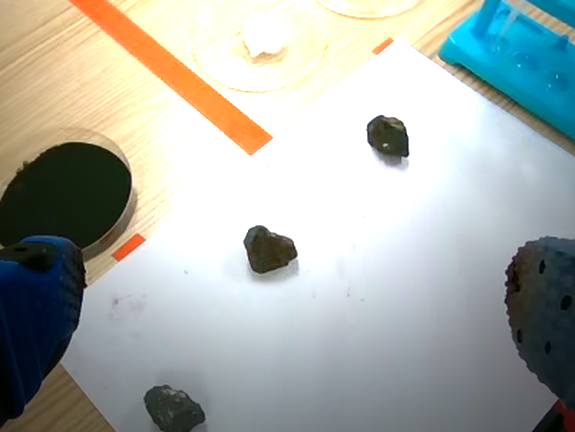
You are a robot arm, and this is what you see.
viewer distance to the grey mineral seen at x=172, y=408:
251 mm
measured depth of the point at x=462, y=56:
376 mm
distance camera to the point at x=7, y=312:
87 mm
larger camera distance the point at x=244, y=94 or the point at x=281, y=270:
the point at x=244, y=94
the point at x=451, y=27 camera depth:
404 mm
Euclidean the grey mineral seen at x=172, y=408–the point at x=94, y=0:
306 mm
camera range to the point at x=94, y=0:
412 mm
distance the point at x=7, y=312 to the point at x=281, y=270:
225 mm
